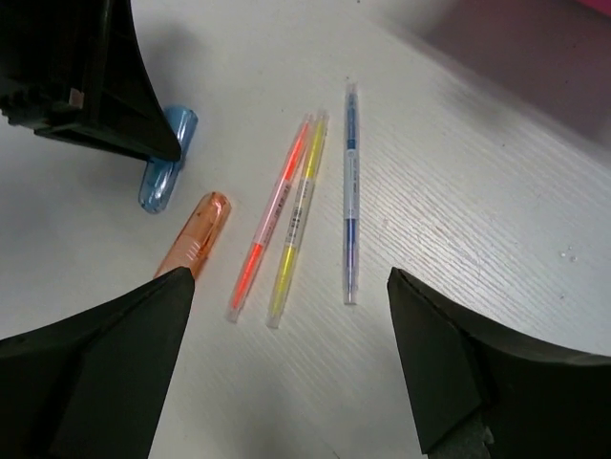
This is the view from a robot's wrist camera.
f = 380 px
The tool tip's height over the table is 9.6 cm.
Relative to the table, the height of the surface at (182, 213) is 0.0 cm.
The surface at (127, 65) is 6.9 cm above the table.
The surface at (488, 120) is 0.0 cm above the table.
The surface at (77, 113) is 9.4 cm above the table.
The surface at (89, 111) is 9.1 cm above the table.
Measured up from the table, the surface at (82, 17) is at 10.4 cm.
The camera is 23.9 cm above the table.
